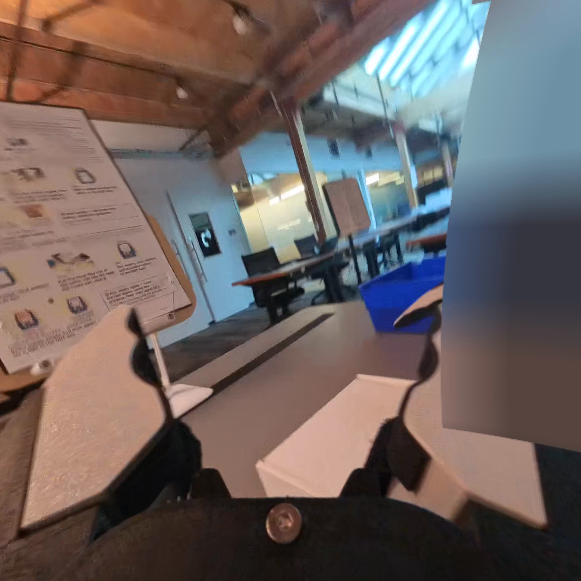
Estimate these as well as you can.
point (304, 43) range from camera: 4.401 metres
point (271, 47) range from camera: 4.335 metres
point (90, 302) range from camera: 0.478 metres
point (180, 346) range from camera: 4.474 metres
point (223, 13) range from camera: 3.545 metres
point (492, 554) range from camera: 0.045 metres
